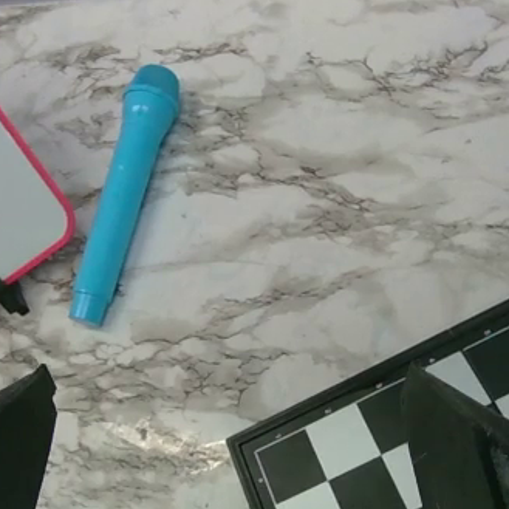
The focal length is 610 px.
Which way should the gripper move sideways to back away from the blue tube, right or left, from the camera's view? right
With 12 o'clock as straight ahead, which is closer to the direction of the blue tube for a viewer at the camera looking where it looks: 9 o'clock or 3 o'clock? 9 o'clock
